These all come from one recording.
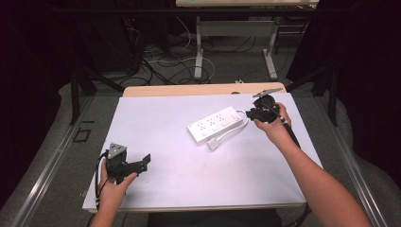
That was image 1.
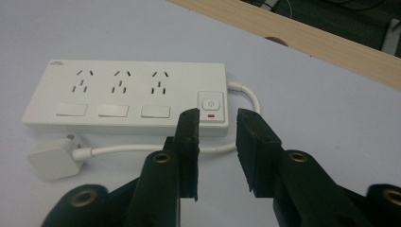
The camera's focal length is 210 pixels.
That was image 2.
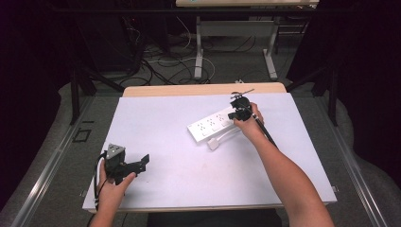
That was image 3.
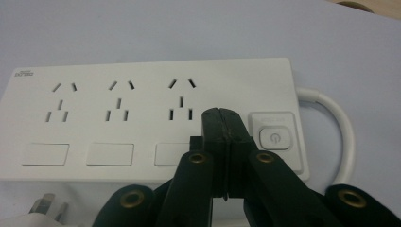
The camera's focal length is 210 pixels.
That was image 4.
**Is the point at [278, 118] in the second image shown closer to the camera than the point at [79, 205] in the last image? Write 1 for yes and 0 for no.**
0

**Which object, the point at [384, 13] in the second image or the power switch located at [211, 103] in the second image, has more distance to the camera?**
The point at [384, 13] in the second image

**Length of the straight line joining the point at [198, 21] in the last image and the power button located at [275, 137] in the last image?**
13.6 cm

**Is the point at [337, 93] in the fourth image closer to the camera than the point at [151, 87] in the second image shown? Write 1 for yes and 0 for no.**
1

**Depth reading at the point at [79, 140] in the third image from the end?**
22.5 cm

